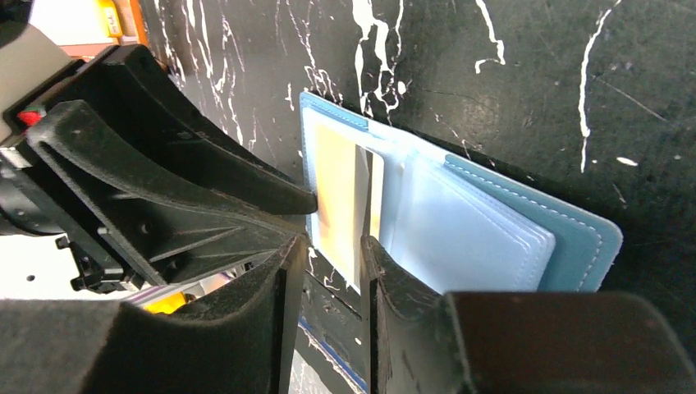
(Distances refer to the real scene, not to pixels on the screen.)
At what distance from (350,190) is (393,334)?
12.0 centimetres

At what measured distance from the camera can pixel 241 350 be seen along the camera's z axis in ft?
0.220

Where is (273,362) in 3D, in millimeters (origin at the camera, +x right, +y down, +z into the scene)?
(-20, 44, 96)

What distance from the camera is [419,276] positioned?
16.1 centimetres

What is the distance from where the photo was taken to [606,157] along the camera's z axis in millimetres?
93

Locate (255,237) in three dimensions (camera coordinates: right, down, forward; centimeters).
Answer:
(-4.8, 1.9, 18.4)

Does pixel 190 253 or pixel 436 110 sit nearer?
pixel 436 110

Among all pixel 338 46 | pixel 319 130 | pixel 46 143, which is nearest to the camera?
pixel 46 143

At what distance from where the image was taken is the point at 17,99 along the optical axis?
0.134 meters

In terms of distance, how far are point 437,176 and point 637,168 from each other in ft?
0.201

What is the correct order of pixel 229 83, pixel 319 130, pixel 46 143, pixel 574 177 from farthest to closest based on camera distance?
pixel 229 83, pixel 319 130, pixel 46 143, pixel 574 177

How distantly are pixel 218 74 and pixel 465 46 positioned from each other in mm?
233

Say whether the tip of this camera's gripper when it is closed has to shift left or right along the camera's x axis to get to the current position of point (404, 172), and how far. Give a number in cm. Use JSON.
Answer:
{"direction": "right", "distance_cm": 3.1}

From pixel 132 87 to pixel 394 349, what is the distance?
16.6 cm

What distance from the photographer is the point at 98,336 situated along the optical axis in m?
0.034

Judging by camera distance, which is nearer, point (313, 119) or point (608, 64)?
point (608, 64)

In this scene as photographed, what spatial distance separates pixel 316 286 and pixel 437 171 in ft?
0.554

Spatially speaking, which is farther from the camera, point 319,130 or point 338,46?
point 319,130

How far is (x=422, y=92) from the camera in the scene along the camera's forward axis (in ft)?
0.439

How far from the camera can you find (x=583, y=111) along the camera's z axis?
0.308ft

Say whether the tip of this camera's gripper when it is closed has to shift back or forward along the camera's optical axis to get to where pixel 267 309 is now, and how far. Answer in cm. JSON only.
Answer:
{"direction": "back", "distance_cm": 6.1}

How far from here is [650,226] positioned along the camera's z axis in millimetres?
90

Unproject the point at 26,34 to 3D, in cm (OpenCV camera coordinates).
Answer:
(-13.1, -6.7, 14.4)

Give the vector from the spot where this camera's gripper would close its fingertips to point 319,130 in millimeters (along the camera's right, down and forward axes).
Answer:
(-7, -55, 39)

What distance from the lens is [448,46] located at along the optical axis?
0.391ft

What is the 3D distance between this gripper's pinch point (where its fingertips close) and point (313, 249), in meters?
0.107

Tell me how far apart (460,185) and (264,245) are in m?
0.107
